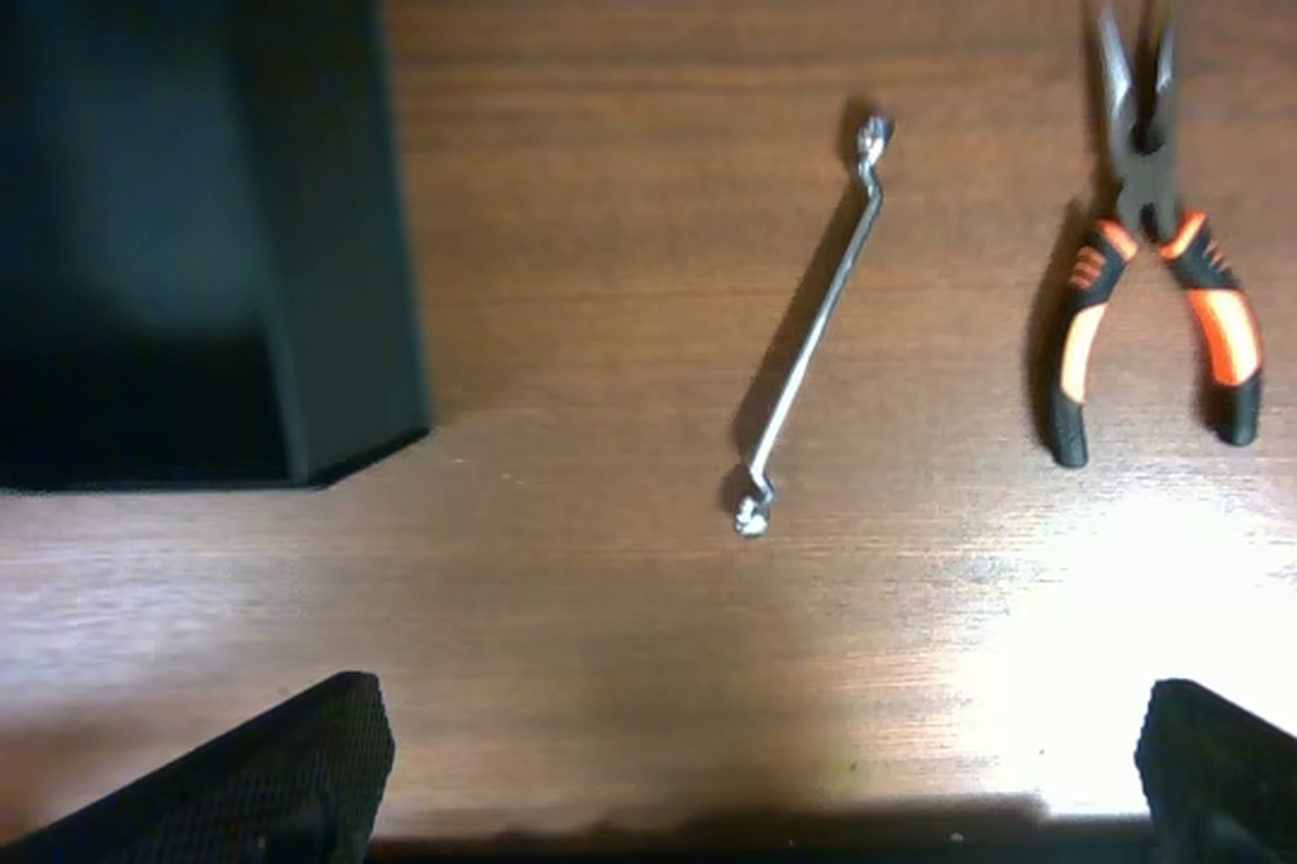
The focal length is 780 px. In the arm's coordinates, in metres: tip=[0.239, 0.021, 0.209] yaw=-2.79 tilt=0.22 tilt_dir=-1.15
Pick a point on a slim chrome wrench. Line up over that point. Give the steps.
Slim chrome wrench: pixel (874, 133)
Where the gripper would land: (774, 404)
Error right in the picture: about 0.036 m
Error up in the picture: about 0.102 m
Picture right, in the arm's axes = (cos(yaw), sin(yaw)) = (cos(-2.79), sin(-2.79)) = (-0.939, -0.344)
Picture up, in the arm's axes = (-sin(yaw), cos(yaw)) = (0.344, -0.939)
Move = error right * picture right + error up * picture up = 0.036 * (-0.939, -0.344) + 0.102 * (0.344, -0.939) = (0.001, -0.108) m
New position = tip + move = (0.239, 0.021) + (0.001, -0.108) = (0.240, -0.087) m
Distance to move = sqrt(0.001^2 + (-0.108)^2) = 0.108 m
Lined up already (within 0.02 m)? 0.108 >= 0.02, so no
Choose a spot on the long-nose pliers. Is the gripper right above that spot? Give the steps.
Long-nose pliers: pixel (1141, 160)
Where the gripper would land: (774, 404)
Error right in the picture: about 0.134 m
Error up in the picture: about 0.092 m
Picture right, in the arm's axes = (cos(yaw), sin(yaw)) = (cos(-2.79), sin(-2.79)) = (-0.939, -0.344)
Picture up, in the arm's axes = (-sin(yaw), cos(yaw)) = (0.344, -0.939)
Move = error right * picture right + error up * picture up = 0.134 * (-0.939, -0.344) + 0.092 * (0.344, -0.939) = (-0.094, -0.132) m
New position = tip + move = (0.239, 0.021) + (-0.094, -0.132) = (0.145, -0.111) m
Distance to move = sqrt((-0.094)^2 + (-0.132)^2) = 0.162 m
Lined up (within 0.02 m)? 0.162 >= 0.02, so no
